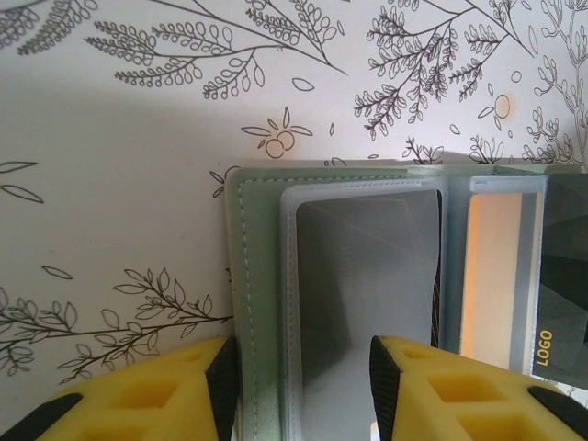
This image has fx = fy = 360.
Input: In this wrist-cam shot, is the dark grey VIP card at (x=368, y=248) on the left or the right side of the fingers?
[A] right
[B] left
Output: A
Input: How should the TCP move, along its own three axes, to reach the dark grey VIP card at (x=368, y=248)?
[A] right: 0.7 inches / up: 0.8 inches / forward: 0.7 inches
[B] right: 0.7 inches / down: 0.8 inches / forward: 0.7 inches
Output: A
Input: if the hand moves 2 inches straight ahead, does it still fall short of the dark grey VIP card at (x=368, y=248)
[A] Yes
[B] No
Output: B
